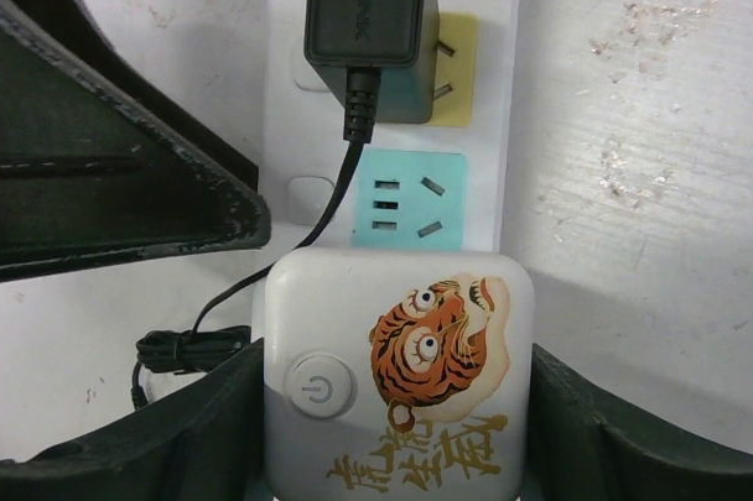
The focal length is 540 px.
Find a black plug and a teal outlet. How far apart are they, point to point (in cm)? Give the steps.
Black plug: at (373, 25), depth ≈ 12.1 cm
Teal outlet: at (413, 184), depth ≈ 16.7 cm
Gap across the image ≈ 3.0 cm
Depth gap = 16.7 − 12.1 = 4.6 cm
Distance = √(gap across the image² + depth gap²) = √(3.0² + 4.6²) = 5.5 cm
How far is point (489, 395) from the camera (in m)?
0.109
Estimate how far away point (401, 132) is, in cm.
17.5
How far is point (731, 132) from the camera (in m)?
0.161
